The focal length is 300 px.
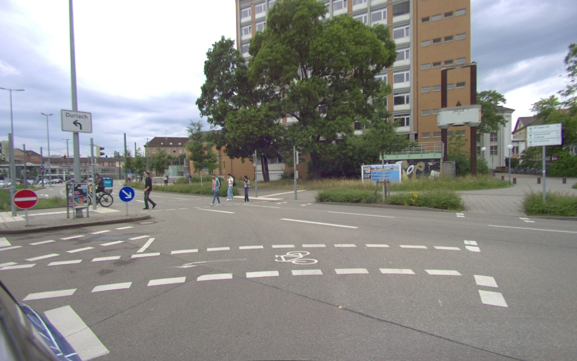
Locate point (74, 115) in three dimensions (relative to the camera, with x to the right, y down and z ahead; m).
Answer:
(-7.58, -2.25, 10.86)

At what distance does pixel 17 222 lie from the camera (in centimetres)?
1026

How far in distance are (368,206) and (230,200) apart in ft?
31.3

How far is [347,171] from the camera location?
3518 centimetres

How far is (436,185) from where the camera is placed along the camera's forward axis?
2197cm

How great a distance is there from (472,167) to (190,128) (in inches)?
1044

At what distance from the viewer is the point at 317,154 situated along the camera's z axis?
95.3ft

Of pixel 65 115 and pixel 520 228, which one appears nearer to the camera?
pixel 520 228

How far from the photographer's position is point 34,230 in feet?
29.3

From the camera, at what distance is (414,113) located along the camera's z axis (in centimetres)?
4942

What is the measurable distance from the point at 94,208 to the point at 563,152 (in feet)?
174

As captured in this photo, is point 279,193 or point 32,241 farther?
point 279,193

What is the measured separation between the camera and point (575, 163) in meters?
35.3

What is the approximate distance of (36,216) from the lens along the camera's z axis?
42.8ft

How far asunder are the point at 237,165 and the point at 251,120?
2381 cm

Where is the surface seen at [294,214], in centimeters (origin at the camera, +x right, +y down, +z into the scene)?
(45, 150, 1316)

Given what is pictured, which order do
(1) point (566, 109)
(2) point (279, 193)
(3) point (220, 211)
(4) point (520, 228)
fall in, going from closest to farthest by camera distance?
(4) point (520, 228)
(3) point (220, 211)
(2) point (279, 193)
(1) point (566, 109)

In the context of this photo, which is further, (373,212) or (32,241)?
(373,212)

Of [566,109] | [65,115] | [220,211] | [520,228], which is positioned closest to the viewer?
[520,228]

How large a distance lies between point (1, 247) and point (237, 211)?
343 inches

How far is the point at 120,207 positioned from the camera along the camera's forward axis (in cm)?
1712

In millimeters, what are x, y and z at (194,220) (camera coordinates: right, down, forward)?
(-3435, 1527, 11459)

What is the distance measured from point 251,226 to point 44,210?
12.7 metres
